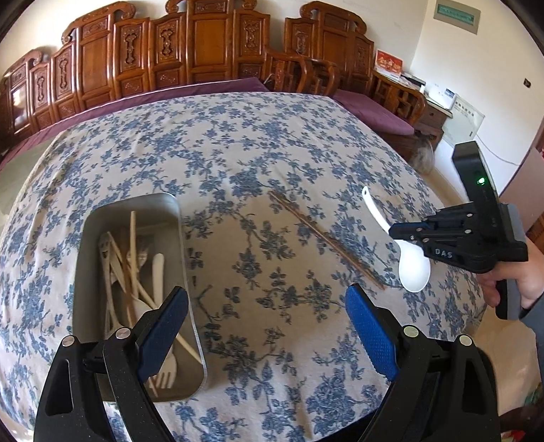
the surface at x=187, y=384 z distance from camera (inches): 5.9
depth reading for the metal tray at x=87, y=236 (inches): 7.0
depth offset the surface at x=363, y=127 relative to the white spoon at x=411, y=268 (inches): 13.0
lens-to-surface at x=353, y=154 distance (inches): 17.3
